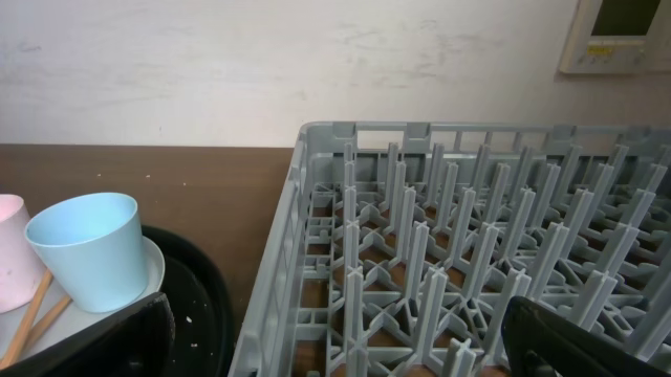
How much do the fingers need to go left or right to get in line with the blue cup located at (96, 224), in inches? 8.4 left
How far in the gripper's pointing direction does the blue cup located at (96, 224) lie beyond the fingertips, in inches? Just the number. 7.4
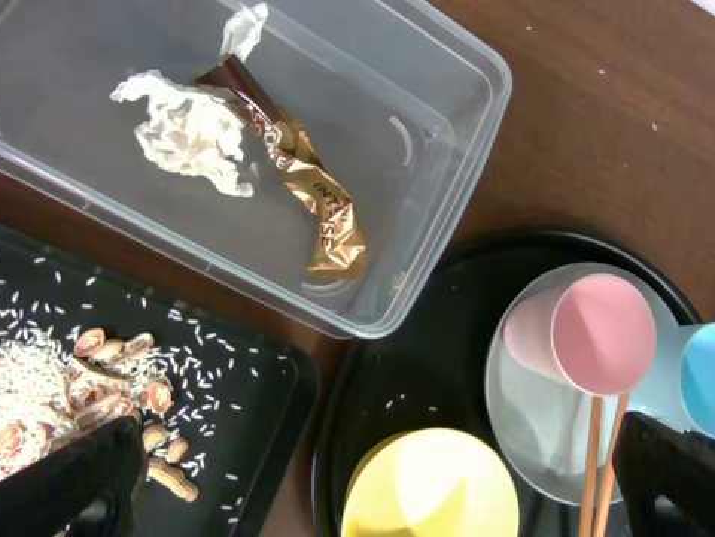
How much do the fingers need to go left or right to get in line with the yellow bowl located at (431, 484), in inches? 1.4 right
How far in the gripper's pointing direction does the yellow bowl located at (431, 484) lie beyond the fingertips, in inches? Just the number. 6.9
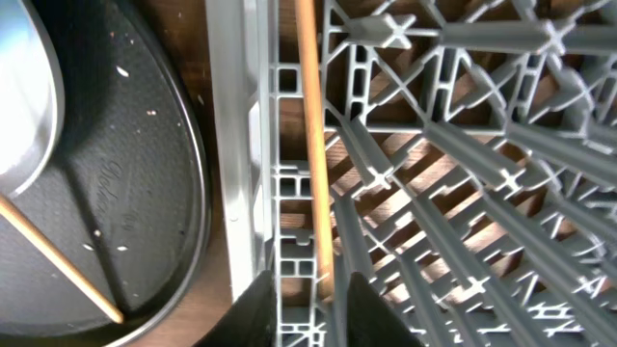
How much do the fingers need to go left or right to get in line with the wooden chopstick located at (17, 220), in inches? 7.4 left
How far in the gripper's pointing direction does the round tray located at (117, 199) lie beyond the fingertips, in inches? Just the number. 4.8
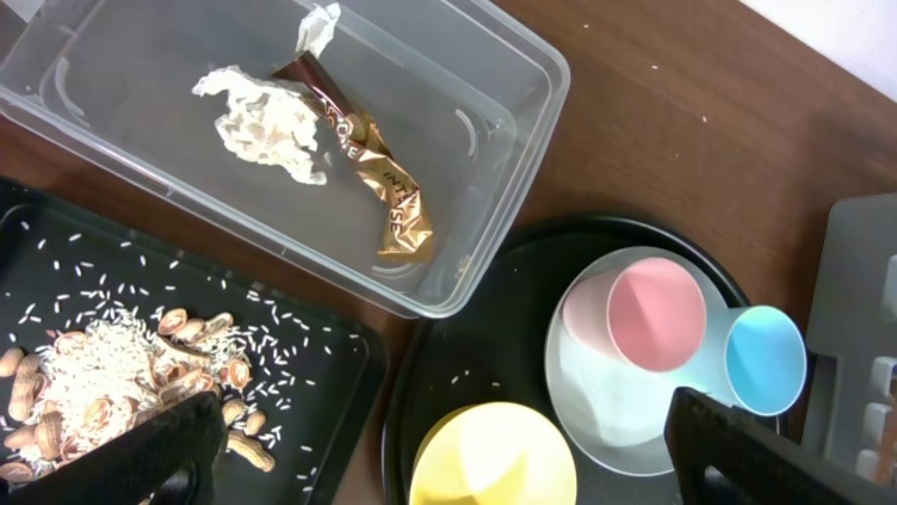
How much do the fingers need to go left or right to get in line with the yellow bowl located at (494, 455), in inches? 1.4 right
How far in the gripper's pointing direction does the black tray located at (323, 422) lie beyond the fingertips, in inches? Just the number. 6.6
